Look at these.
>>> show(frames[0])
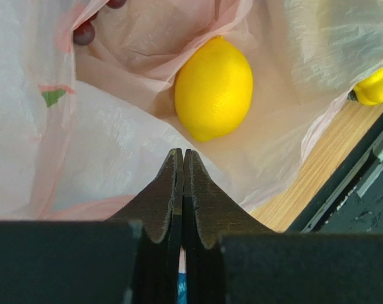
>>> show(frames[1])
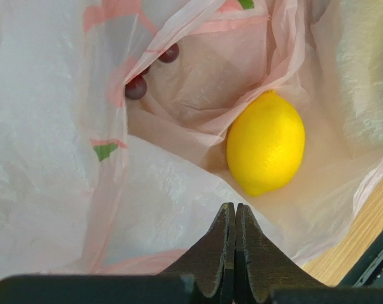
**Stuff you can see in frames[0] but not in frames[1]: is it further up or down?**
Down.

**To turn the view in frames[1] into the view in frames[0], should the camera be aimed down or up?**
Down.

